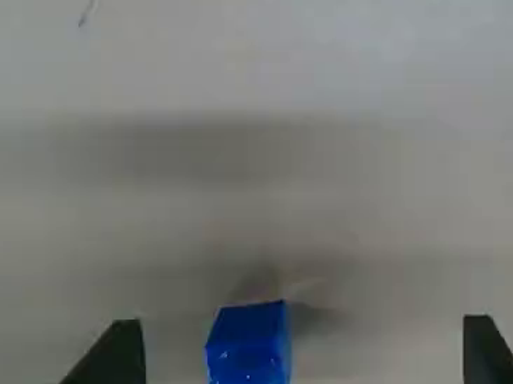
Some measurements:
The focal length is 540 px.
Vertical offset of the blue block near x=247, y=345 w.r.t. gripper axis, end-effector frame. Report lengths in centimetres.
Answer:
3.5 down
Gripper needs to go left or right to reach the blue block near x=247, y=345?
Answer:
left
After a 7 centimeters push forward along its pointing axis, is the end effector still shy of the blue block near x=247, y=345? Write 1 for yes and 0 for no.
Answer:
0
